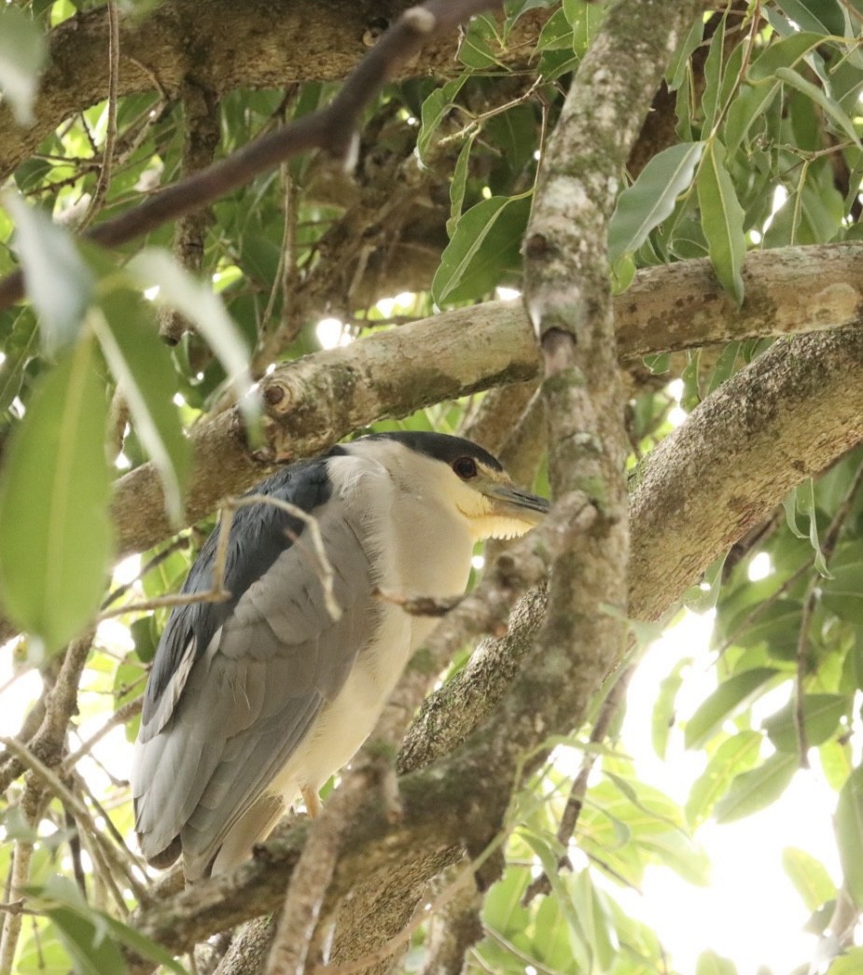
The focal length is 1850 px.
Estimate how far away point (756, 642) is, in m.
1.62
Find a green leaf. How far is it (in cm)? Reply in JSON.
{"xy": [146, 391], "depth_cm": 82.1}
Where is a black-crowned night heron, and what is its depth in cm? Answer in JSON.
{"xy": [292, 647], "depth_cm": 144.7}
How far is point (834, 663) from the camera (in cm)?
161.7
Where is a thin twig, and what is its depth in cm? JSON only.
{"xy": [582, 781], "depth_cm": 135.5}
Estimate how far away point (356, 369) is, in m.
1.24
